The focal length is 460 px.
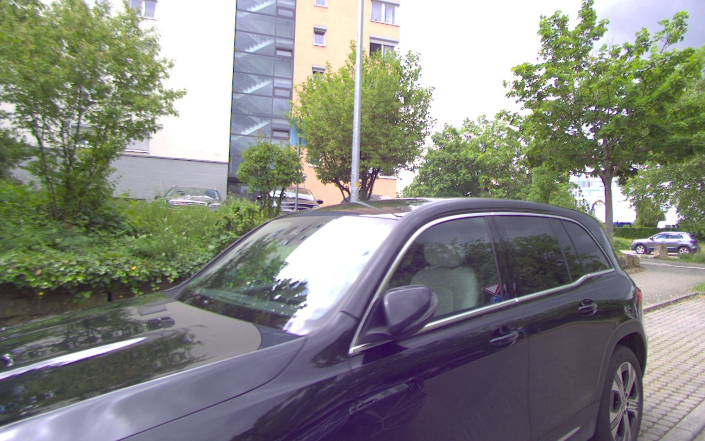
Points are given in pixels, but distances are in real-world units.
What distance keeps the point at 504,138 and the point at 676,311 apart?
57.7 m

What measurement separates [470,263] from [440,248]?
1049 millimetres

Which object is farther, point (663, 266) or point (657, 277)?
point (663, 266)

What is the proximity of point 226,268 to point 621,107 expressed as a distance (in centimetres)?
1883

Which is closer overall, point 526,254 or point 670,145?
point 526,254

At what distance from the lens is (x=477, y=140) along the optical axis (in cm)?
6024

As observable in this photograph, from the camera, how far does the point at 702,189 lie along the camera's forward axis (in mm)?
46742

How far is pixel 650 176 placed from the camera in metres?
45.2

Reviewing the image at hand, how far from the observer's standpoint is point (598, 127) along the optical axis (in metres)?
17.5

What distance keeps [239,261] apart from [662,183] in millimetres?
54289

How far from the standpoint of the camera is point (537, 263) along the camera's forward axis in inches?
125

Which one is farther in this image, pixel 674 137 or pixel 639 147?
pixel 639 147

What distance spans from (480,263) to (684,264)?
16.7 metres

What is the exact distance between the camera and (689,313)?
25.3 ft

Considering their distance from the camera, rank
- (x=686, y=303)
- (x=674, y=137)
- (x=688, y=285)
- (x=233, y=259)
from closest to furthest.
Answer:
1. (x=233, y=259)
2. (x=686, y=303)
3. (x=688, y=285)
4. (x=674, y=137)

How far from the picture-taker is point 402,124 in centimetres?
993

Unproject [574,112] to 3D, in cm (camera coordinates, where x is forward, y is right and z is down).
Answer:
(1576, 772, -359)

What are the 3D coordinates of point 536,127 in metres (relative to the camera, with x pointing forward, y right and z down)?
(15.85, 6.43, -3.11)

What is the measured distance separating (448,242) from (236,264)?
4.12ft

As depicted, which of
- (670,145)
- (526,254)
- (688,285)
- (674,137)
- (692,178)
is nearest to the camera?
(526,254)

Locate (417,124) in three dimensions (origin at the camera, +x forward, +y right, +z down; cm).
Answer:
(995, 142, -200)

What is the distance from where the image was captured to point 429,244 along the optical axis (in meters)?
2.61

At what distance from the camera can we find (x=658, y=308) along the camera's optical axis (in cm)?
826
